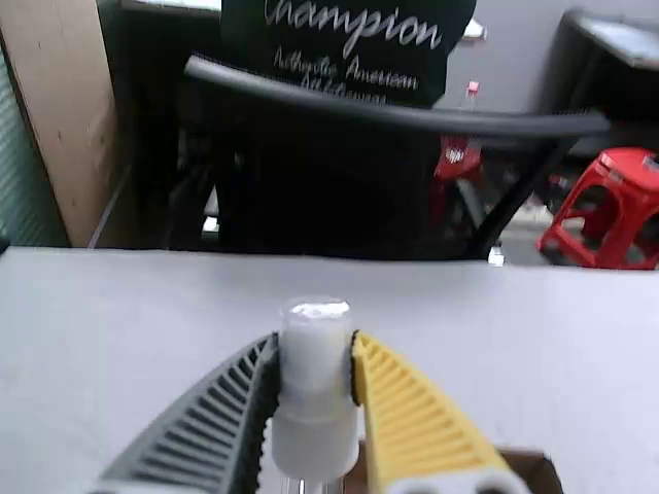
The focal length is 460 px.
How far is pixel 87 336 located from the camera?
1.442 feet

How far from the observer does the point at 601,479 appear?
0.38 meters

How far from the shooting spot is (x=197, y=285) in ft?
1.66

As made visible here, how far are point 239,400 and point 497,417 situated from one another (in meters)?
0.38

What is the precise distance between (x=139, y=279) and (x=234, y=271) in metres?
0.10

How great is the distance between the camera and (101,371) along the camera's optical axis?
16.23 inches

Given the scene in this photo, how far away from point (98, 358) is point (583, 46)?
2084 mm

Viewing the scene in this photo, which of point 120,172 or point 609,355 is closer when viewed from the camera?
point 609,355

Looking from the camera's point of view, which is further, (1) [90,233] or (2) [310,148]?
(1) [90,233]

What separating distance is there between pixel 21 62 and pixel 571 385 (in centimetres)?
98.8

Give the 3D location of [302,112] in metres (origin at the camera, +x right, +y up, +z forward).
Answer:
(-0.031, 0.148, 0.510)

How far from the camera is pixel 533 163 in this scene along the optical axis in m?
0.58

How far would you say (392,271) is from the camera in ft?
1.84

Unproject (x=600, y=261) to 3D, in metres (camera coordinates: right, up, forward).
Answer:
(0.942, -0.049, 1.625)

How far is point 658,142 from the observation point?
1.93 meters

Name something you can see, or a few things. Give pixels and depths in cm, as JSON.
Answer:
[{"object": "chair", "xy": [391, 114], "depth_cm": 50.2}]

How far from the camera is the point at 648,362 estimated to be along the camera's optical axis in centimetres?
49.5

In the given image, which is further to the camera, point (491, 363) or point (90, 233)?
point (90, 233)
